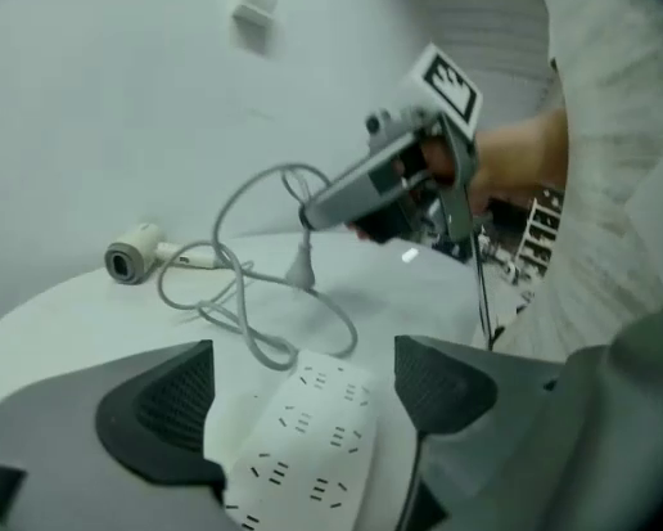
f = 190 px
[request] I want to know how far the point at 419,399 is from the camera. [mm] Number only.
[reply] 70
[request] Work out how far the point at 278,86 is from the camera's viewpoint. [mm] Number only.
[reply] 360
[request] In the actual world, the point at 419,399 is how far from the point at 360,418 (mm)? Number only.
[reply] 106
[request] Depth comparison between the point at 234,328 and the point at 208,259: which is farther?
[reply] point at 208,259
[request] Distance to the point at 320,86 exceeds distance to the point at 360,418 by how much (mm)? Number only.
[reply] 307
